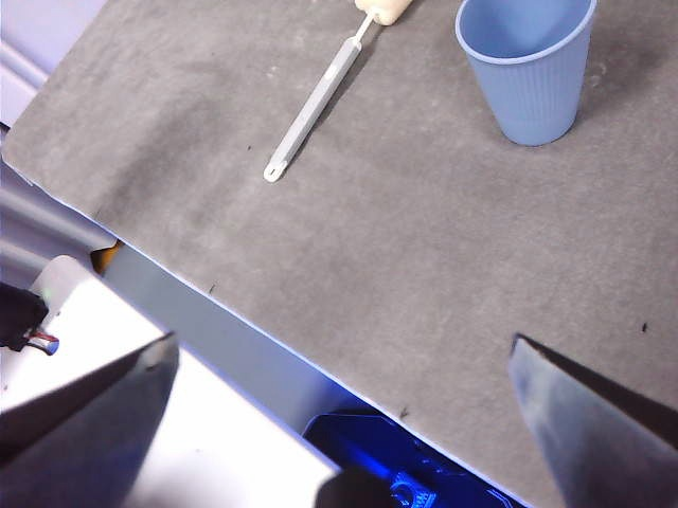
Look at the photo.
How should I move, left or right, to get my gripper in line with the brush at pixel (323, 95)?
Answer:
Left.
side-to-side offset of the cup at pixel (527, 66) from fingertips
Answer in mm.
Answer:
Right by 107 mm.
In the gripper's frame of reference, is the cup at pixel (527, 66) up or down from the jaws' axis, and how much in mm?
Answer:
Up by 73 mm.
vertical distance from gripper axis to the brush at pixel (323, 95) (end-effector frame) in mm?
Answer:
Up by 46 mm.
